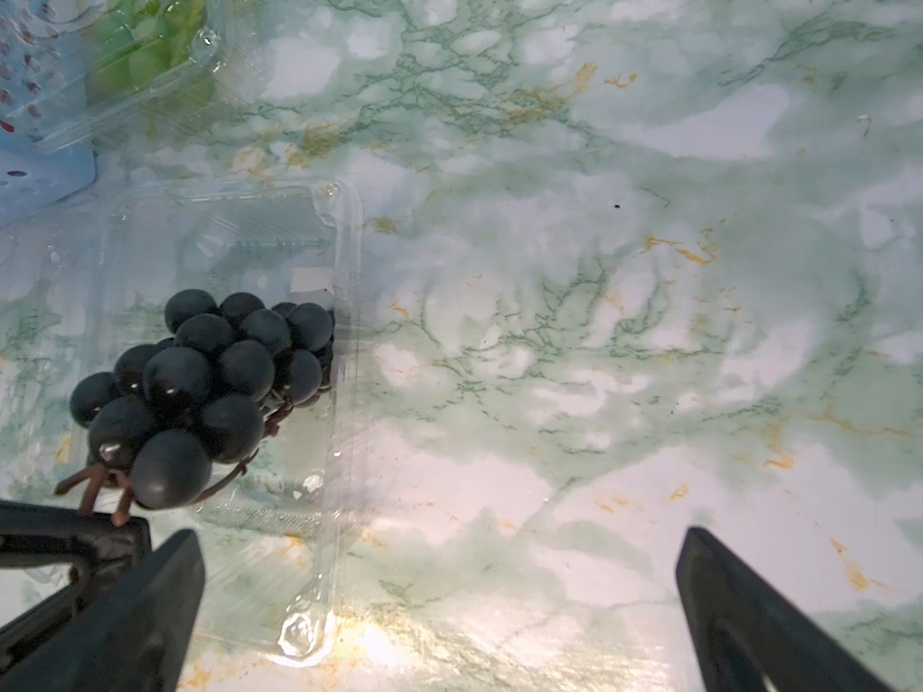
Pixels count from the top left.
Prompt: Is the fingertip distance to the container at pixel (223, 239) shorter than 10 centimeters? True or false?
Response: False.

